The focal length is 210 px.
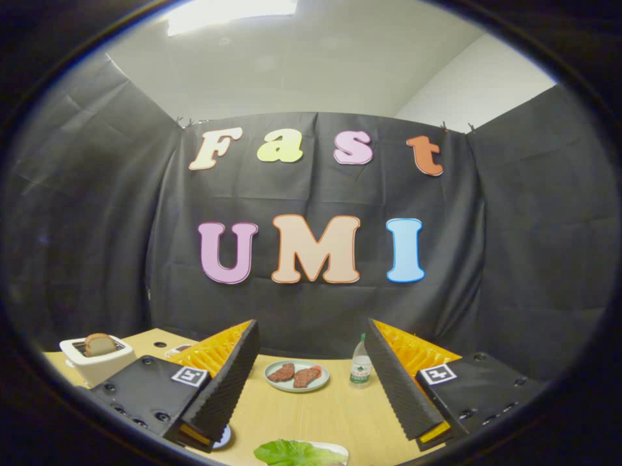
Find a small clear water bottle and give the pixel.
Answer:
[360, 362]

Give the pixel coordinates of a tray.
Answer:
(333, 448)

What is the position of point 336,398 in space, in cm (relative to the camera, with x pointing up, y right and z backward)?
(-52.7, 6.7, -41.2)

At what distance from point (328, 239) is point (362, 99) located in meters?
2.447

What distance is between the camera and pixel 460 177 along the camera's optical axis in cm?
88.9

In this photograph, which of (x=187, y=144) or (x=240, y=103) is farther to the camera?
(x=240, y=103)

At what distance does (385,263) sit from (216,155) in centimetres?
109.6

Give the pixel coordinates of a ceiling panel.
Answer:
[231,14]

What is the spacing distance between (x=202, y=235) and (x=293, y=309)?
1.921 feet

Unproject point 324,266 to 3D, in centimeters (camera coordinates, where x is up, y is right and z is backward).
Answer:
(-16.1, 5.4, -86.6)

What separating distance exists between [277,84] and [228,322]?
9.051 ft

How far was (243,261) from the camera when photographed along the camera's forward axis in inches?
35.50

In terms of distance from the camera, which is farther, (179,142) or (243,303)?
(179,142)

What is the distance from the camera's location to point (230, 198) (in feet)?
3.213

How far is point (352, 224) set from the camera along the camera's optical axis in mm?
879

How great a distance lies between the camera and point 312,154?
0.989 meters

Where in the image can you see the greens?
(294, 452)

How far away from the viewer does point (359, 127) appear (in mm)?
1025

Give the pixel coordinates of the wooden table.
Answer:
[312,414]

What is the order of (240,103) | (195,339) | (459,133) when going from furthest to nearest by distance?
(240,103), (459,133), (195,339)

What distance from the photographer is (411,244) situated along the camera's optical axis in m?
0.846

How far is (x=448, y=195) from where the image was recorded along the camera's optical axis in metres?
0.891

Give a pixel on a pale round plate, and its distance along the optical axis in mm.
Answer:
(297, 376), 516 mm
